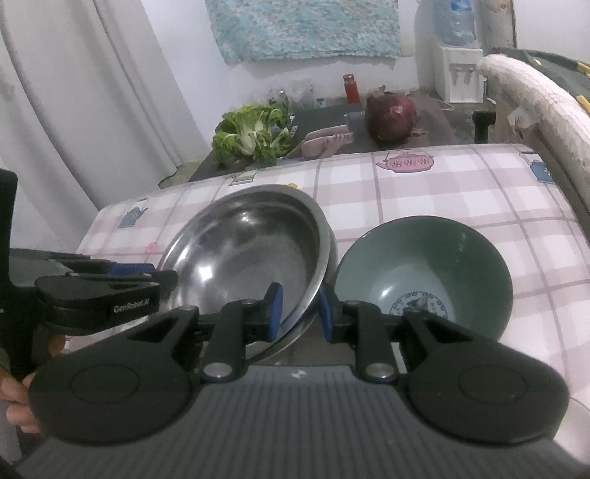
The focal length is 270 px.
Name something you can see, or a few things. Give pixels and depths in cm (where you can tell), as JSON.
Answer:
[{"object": "wide steel bowl", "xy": [251, 251], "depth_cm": 23.0}, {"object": "padded roll", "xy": [535, 103]}, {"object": "dark green ceramic bowl", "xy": [424, 265], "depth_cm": 19.5}]

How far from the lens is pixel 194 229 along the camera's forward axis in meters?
0.240

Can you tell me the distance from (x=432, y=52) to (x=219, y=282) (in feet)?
6.117

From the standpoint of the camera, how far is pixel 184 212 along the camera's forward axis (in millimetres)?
381

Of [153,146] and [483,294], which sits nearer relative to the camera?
[483,294]

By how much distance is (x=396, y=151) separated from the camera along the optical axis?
0.358m

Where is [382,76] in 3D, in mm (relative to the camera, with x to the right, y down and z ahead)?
(572, -1004, 1627)

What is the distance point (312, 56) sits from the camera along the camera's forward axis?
1.593 metres

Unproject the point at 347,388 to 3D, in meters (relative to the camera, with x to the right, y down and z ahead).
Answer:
(0.010, 0.035, 0.050)

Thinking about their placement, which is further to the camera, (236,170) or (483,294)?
(236,170)

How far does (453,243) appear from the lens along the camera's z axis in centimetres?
17.5

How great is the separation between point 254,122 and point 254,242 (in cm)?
35.3

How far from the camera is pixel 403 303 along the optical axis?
7.73 inches

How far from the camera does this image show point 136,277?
157mm

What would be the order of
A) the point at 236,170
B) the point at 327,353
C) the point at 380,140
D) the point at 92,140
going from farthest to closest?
the point at 92,140, the point at 236,170, the point at 380,140, the point at 327,353

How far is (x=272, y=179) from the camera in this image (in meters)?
0.378

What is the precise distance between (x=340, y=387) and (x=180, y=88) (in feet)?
5.553

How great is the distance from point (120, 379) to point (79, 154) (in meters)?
1.463
